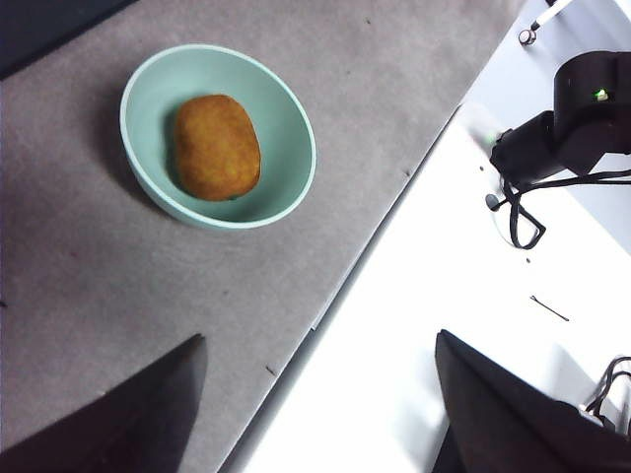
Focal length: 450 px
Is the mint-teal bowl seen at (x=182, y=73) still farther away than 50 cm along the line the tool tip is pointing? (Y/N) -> N
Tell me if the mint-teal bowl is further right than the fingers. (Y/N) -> N
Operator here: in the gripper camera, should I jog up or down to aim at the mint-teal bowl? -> up
